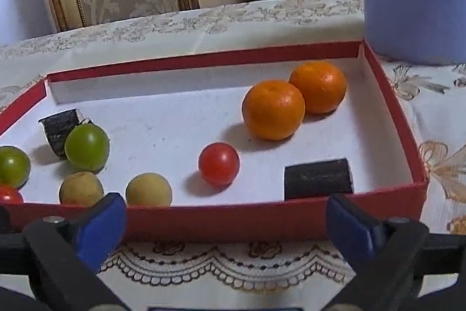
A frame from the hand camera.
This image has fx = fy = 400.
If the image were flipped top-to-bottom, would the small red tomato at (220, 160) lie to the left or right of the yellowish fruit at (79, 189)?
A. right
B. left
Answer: A
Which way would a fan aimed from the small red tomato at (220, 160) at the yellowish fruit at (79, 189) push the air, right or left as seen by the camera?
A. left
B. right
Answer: A
